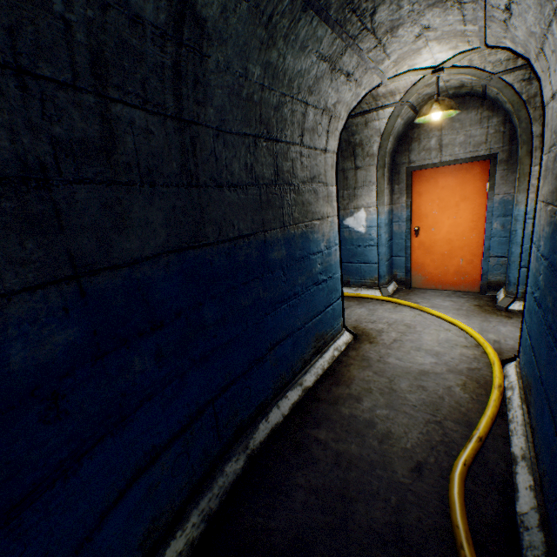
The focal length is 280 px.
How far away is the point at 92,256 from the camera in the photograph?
1107 mm

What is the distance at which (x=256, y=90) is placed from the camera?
1.87m

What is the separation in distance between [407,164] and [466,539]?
4899mm

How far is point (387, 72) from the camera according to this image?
2.88 metres

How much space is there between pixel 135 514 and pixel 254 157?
215 cm

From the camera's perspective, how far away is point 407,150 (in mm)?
4746

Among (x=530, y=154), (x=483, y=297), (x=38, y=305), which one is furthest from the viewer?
(x=483, y=297)

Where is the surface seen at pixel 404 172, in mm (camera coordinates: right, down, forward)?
(2198, -1848, 4867)

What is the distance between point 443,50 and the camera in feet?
8.92

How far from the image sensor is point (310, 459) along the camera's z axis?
200cm

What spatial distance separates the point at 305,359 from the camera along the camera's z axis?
2816mm

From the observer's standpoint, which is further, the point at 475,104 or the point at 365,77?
the point at 475,104

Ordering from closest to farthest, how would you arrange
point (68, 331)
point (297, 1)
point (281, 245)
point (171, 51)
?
point (68, 331)
point (171, 51)
point (297, 1)
point (281, 245)

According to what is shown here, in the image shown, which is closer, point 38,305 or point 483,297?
point 38,305

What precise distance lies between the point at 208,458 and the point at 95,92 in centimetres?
199

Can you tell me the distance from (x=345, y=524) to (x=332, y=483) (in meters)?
0.25

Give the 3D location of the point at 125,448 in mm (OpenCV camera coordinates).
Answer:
(-683, 761, 1246)

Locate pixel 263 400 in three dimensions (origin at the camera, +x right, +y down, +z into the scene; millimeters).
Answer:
(-124, 994, 2264)

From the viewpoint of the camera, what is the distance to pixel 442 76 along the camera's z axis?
335 cm

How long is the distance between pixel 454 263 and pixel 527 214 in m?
1.31

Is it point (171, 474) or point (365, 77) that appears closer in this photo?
point (171, 474)

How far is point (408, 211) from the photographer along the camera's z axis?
4957mm

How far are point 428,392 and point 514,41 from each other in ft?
9.45
